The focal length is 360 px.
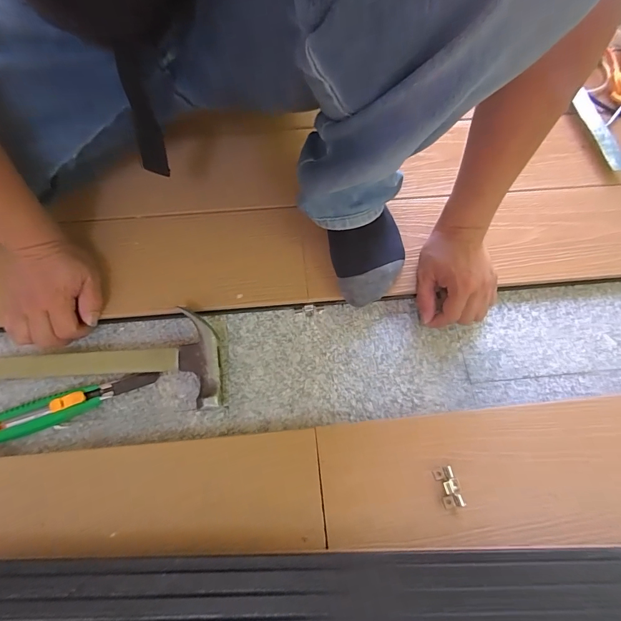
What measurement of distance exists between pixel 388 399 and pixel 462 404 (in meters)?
0.090

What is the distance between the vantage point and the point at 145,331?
473 mm

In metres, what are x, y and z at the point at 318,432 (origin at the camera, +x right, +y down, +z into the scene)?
(0.010, 0.140, 0.404)

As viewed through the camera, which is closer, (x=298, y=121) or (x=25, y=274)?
(x=25, y=274)

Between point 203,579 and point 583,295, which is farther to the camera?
point 583,295

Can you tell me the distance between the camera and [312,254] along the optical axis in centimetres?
49.4

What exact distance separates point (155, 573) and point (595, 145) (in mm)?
822

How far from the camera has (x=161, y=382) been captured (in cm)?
44.1

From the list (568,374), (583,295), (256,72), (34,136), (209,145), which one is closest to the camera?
(256,72)

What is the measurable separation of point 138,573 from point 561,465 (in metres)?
0.452

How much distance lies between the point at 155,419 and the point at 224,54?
0.377m

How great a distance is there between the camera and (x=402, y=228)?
0.515m

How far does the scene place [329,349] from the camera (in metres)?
0.467

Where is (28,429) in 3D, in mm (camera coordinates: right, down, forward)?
(-329, 140, 416)

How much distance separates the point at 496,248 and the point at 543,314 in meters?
0.112

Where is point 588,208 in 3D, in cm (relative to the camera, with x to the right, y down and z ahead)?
(41.4, -15.0, 54.0)

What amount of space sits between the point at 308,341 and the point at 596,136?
56.9cm

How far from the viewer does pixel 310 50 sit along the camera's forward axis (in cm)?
18.3

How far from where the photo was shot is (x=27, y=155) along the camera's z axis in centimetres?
42.6

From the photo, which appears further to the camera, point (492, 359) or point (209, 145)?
point (209, 145)

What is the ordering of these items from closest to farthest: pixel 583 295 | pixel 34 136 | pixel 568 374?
pixel 34 136, pixel 568 374, pixel 583 295

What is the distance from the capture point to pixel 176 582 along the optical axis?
0.318 meters

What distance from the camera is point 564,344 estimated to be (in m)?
0.469
